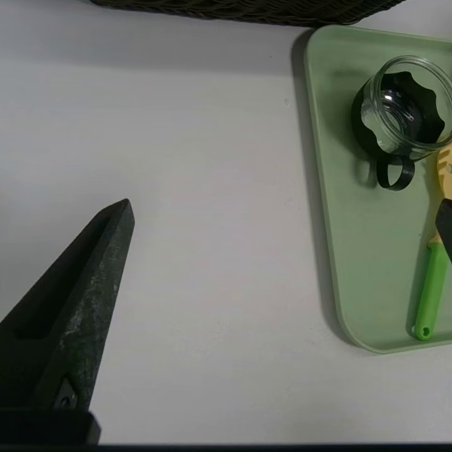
<question>If you read the photo like a line of English text, does the cup come after or before the middle?</question>
<answer>after</answer>
<question>Should a person facing the camera turn right to look at the cup?</question>
<answer>no</answer>
<question>Which border of the frame, right or left, lies nearest the tray seen at 376,217?</question>
<answer>right</answer>
